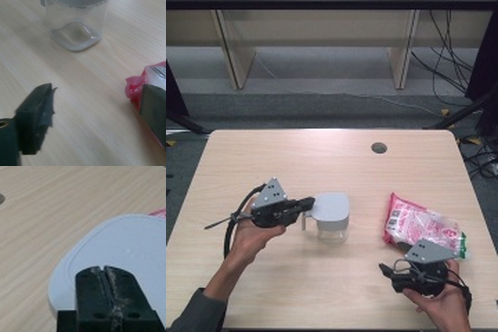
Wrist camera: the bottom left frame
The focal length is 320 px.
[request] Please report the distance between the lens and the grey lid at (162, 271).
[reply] I'd say 0.143 metres.
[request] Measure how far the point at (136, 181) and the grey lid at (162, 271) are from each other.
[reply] The distance is about 0.362 metres.
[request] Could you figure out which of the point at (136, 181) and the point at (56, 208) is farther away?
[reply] The point at (136, 181) is the more distant one.
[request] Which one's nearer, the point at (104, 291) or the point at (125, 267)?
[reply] The point at (104, 291) sits closer.
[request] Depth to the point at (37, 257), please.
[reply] Roughly 0.330 metres.
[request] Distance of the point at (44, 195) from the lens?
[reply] Roughly 0.445 metres.
